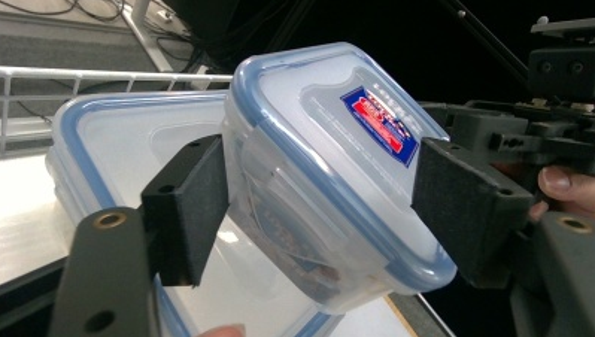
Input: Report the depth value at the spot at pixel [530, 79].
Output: 23.1 centimeters
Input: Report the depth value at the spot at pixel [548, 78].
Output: 21.9 centimeters
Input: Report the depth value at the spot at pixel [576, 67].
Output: 20.4 centimeters
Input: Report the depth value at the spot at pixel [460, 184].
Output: 8.3 centimeters
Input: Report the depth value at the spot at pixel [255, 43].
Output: 156.3 centimeters
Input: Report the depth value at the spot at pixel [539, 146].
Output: 17.5 centimeters
